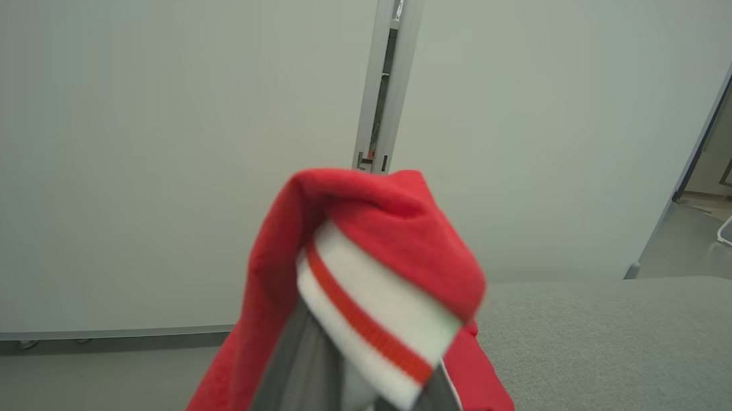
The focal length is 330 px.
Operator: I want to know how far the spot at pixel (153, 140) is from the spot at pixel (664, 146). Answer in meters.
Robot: roughly 1.270 m
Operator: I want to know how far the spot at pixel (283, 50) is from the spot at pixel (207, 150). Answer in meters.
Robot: roughly 0.225 m
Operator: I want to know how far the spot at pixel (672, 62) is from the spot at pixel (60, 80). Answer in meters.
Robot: roughly 1.323 m
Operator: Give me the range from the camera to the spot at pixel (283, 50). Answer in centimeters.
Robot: Close to 55.3 cm.
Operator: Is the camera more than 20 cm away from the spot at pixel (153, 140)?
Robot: Yes
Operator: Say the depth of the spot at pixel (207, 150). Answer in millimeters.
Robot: Depth: 573 mm.
